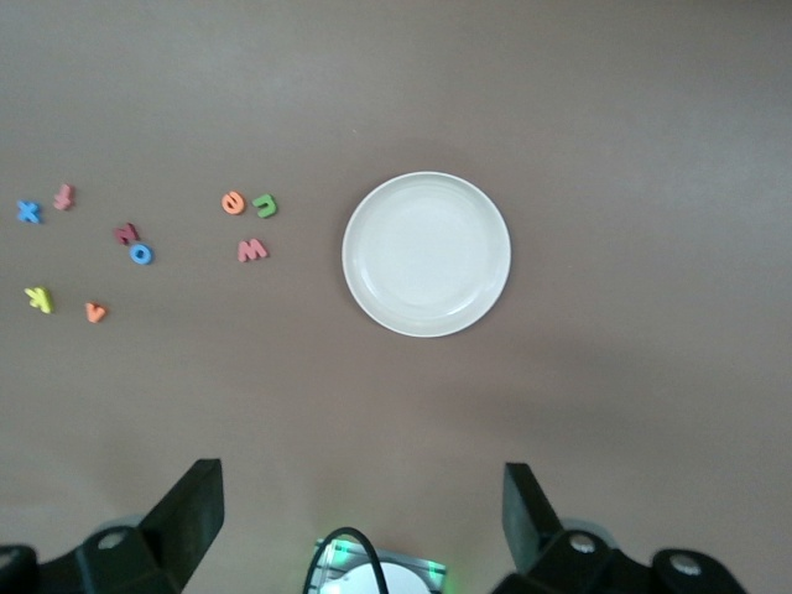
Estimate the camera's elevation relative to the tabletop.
It's 590 millimetres up.
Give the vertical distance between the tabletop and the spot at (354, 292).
Its height is 22 millimetres.
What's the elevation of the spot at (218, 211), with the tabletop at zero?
Its height is 0 millimetres.
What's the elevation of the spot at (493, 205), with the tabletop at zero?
Its height is 24 millimetres.
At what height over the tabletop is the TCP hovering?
I'd estimate 445 millimetres.
